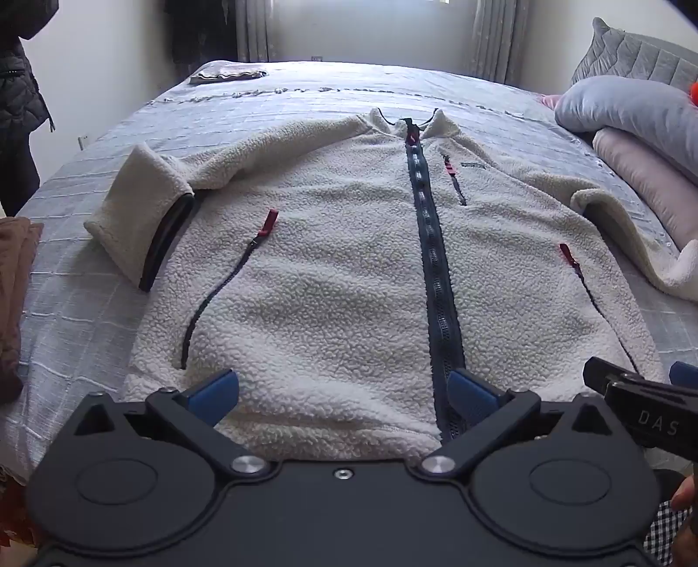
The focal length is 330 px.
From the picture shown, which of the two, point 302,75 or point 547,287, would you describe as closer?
point 547,287

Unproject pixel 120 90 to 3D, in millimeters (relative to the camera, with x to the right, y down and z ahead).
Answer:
(-1291, -1189, 1254)

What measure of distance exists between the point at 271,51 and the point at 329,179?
2231 mm

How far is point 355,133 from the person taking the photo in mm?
538

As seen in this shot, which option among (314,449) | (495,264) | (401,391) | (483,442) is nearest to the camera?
(483,442)

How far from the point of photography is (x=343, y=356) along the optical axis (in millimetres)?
247

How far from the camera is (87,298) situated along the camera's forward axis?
0.281 metres

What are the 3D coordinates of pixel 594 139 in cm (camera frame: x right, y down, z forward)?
(79.9, -49.2, 69.2)

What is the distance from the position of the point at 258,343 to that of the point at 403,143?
45.2 cm

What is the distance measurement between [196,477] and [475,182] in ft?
1.641

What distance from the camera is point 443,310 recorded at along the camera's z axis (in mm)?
284

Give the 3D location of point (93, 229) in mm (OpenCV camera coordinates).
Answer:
(-318, -84, 316)

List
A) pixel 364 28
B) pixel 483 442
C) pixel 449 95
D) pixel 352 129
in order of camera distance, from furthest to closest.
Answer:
1. pixel 364 28
2. pixel 449 95
3. pixel 352 129
4. pixel 483 442

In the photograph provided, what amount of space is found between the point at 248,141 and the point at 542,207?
0.440 meters

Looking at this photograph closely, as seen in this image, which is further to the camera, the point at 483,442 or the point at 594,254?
the point at 594,254

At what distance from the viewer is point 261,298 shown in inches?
10.53

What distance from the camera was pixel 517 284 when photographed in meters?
0.302

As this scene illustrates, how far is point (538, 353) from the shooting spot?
249mm

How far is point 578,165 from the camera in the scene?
2.006 feet

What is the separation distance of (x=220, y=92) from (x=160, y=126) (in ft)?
1.077

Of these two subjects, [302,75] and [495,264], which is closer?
[495,264]

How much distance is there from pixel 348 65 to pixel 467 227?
1326 mm

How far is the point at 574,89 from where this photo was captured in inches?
29.94
